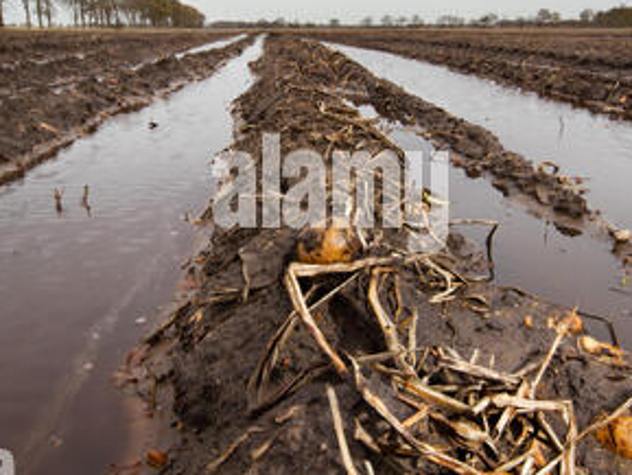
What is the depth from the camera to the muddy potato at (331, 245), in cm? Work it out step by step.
Edge pixels: (296, 245), (360, 245)
Real size across the view ≈ 37.2 cm
Apparent size = 360 - 296 = 64 px
Focal length ≈ 460 px
Distance from the camera = focal length · real size / apparent size = 460 · 37.2 / 64 = 267.4 cm
